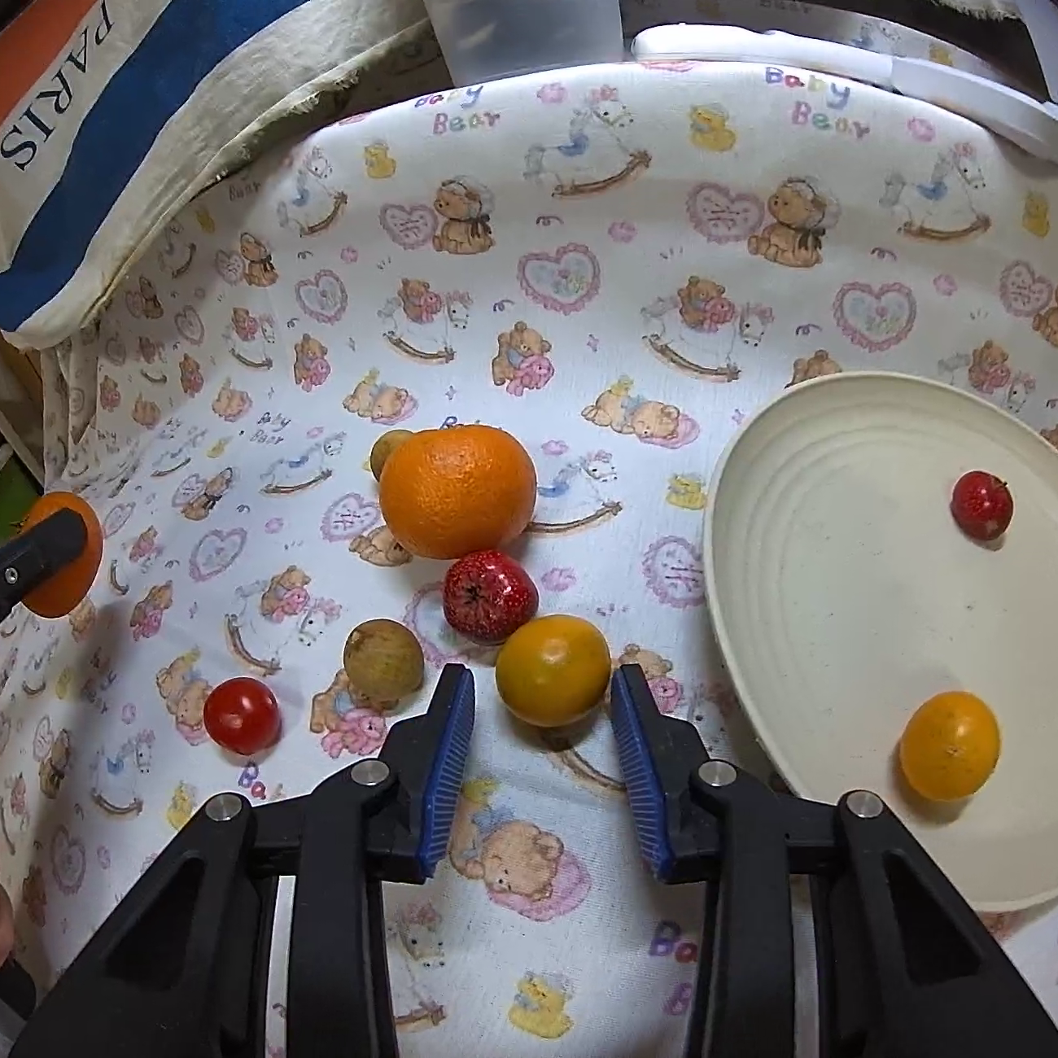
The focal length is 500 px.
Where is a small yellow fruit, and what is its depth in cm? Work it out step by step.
Position in the image: (552, 670)
Edge pixels: (496, 671), (610, 671)
Size in pixels = 610 - 496 = 114 px
Physical size ≈ 2.8 cm
Distance from the camera = focal length × physical size / size in pixels = 500 × 2.8 / 114 = 12.3 cm
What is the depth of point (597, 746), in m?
0.124
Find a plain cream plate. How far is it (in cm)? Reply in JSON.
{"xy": [850, 601], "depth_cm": 12.9}
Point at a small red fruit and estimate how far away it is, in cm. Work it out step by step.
Position in the image: (489, 592)
Edge pixels: (448, 624), (522, 567)
Size in pixels = √((522 - 448)² + (624 - 567)²) = 93 px
Physical size ≈ 2.7 cm
Distance from the camera = focal length × physical size / size in pixels = 500 × 2.7 / 93 = 14.5 cm
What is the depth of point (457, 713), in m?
0.101
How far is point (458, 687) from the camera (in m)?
0.109
